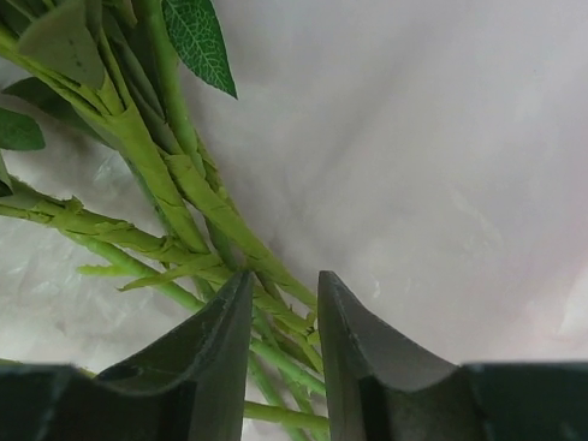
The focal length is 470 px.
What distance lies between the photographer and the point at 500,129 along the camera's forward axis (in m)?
0.18

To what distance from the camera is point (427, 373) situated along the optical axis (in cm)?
7.3

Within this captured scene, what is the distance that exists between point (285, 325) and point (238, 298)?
0.06 meters

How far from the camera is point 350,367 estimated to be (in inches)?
3.08

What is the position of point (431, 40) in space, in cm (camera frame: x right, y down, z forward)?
(4.7, -6.2, 16.0)

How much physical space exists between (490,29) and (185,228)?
12.6 cm

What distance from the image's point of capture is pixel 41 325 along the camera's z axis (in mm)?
151

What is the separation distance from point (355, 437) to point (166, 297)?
105 millimetres

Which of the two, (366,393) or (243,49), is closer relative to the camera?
(366,393)

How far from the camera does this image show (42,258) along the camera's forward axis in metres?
0.14

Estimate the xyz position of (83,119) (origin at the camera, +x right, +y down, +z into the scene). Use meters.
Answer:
(-0.053, -0.025, 0.117)

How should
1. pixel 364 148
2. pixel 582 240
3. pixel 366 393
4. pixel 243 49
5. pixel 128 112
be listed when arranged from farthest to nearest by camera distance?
pixel 582 240, pixel 364 148, pixel 243 49, pixel 128 112, pixel 366 393

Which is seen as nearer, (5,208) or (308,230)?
(5,208)

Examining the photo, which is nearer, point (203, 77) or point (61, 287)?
point (203, 77)

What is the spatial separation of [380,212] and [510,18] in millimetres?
83

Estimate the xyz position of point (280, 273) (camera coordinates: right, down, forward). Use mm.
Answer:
(-5, 18, 161)

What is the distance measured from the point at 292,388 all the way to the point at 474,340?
8.8cm

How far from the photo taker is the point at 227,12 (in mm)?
138

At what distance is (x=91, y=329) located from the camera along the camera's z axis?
157 mm

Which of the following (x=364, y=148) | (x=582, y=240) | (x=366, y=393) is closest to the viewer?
(x=366, y=393)

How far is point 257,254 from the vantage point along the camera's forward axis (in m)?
0.15

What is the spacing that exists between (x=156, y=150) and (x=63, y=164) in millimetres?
35

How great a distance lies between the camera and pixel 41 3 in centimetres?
9.5
